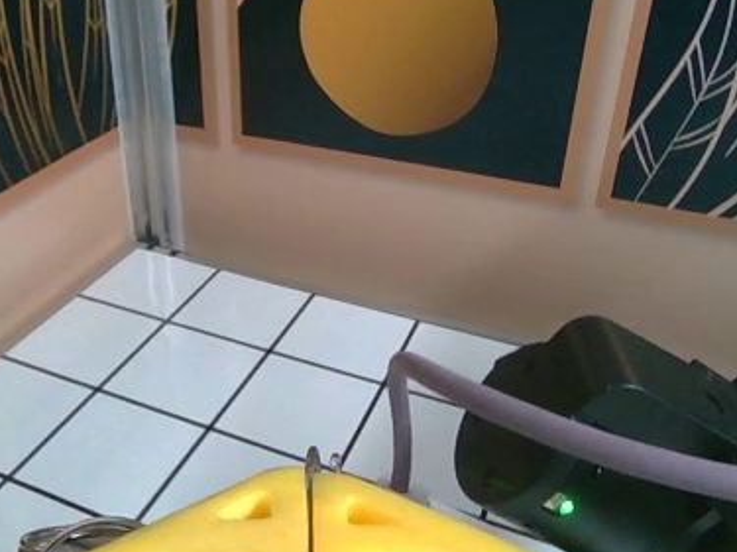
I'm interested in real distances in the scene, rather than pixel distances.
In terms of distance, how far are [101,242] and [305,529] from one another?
74.9cm

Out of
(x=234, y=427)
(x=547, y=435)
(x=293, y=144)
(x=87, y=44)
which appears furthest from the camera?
(x=293, y=144)

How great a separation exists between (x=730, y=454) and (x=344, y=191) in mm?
552

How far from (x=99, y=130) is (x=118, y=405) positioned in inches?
11.63

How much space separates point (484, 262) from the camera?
0.746 meters

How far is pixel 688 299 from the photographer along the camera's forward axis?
0.699 meters

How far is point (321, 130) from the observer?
0.736 m

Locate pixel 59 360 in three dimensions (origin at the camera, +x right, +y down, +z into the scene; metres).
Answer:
(-0.253, 0.069, 0.620)

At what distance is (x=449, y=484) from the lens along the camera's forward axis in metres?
0.542

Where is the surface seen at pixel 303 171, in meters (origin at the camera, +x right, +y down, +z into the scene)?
(-0.065, -0.103, 0.764)

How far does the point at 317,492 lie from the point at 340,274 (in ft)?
2.377

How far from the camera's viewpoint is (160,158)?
0.793 meters

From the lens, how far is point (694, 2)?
22.92 inches

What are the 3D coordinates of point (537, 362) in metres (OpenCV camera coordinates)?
(0.055, 0.028, 0.262)

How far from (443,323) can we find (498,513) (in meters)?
0.461

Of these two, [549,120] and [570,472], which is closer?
[570,472]

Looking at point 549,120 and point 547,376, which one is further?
point 549,120

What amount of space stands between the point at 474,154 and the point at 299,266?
229mm

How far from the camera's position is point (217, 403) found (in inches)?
23.25

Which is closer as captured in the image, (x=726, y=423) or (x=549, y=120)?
(x=726, y=423)

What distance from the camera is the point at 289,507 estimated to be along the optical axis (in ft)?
0.269

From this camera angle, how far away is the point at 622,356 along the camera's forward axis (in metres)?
0.240

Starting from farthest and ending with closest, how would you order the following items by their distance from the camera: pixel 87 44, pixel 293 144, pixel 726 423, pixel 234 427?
pixel 293 144, pixel 87 44, pixel 234 427, pixel 726 423
